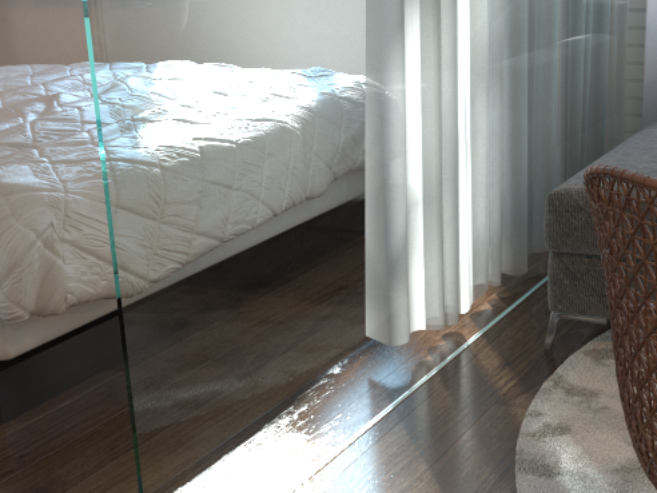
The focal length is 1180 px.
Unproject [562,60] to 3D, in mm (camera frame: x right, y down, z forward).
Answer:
(665, -524, 3366)

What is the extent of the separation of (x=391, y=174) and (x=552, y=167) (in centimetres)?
103

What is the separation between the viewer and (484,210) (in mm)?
2955

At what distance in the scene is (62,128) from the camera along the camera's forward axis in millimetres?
2943

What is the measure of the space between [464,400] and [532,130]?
0.92 m

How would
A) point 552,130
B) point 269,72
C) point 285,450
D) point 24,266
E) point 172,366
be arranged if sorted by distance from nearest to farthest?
point 172,366
point 269,72
point 285,450
point 24,266
point 552,130

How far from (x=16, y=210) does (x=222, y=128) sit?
73cm

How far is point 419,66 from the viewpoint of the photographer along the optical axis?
2552 millimetres

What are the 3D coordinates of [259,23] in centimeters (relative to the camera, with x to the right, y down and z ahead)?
(-11, -37, 200)

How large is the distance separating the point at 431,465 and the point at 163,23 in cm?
103

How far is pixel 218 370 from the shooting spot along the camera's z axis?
198 centimetres

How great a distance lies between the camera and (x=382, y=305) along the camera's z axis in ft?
8.21

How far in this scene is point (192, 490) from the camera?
1946 mm

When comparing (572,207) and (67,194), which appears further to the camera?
(572,207)

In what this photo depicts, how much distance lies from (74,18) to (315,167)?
3418 millimetres

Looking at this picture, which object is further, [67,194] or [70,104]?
[70,104]

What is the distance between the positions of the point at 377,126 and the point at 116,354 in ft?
3.16

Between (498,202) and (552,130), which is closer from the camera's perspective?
(498,202)

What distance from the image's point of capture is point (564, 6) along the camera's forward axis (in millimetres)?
3327

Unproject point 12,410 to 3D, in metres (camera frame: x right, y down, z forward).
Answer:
(-0.70, 0.37, 2.63)

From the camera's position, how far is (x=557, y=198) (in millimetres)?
2762

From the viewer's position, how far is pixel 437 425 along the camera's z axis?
2.49 metres

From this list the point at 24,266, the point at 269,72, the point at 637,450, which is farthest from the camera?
the point at 24,266
